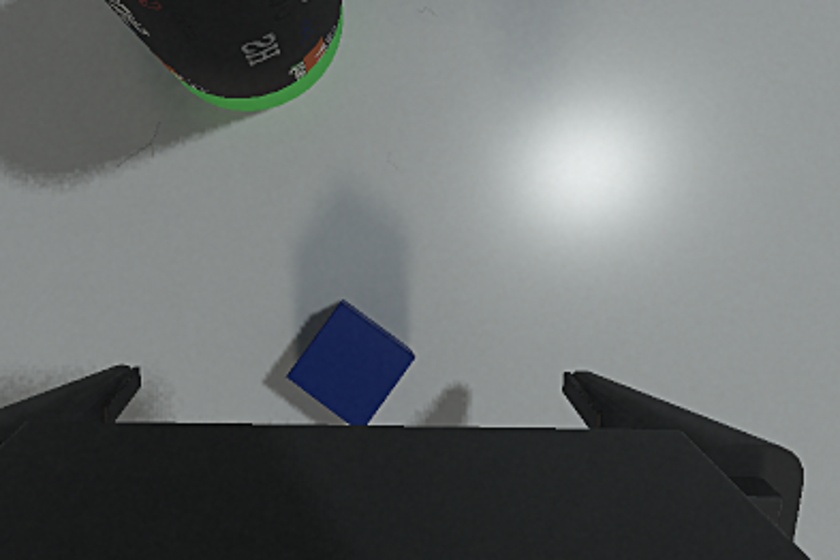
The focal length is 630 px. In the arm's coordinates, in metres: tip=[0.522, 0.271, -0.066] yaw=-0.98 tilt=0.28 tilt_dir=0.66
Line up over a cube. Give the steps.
Cube: at (351, 364)
Where the gripper would land: (352, 363)
Offset right in the picture ≈ 0.000 m
Offset up in the picture ≈ 0.000 m
Picture right, in the arm's axes = (cos(yaw), sin(yaw)) = (cos(-0.98), sin(-0.98)) = (0.557, -0.830)
Picture up, in the arm's axes = (-sin(yaw), cos(yaw)) = (0.830, 0.557)
Move = offset right · picture right + offset up · picture up = 0.000 · (0.557, -0.830) + 0.000 · (0.830, 0.557) = (0.000, 0.000) m
New position = tip + move = (0.522, 0.271) + (0.000, 0.000) = (0.522, 0.271) m
Distance to move = √(0.000² + 0.000²) = 0.000 m
Lined up before the move (within 0.02 m)? 0.000 < 0.02, so yes
